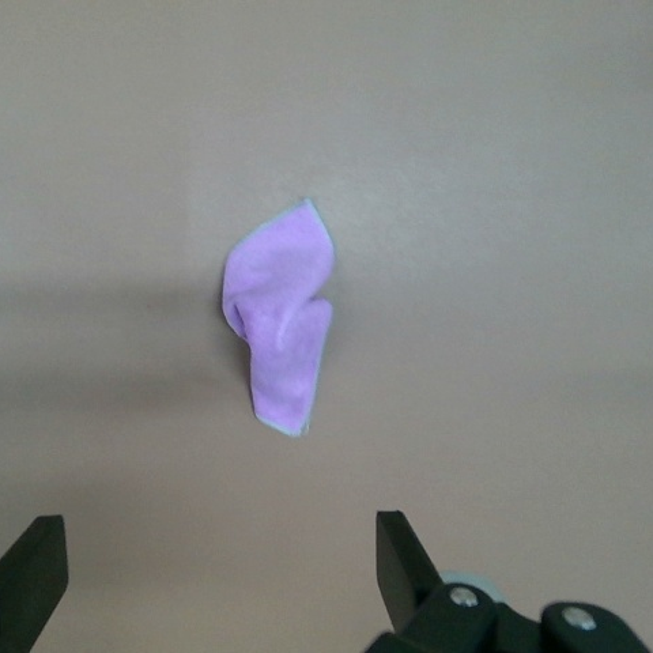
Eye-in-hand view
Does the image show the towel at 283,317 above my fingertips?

Yes.

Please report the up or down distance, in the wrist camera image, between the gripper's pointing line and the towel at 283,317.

Up by 1.4 inches.

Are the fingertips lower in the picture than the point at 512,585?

No.

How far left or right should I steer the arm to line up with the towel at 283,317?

Right by 1.4 inches.

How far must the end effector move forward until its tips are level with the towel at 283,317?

11.4 inches.

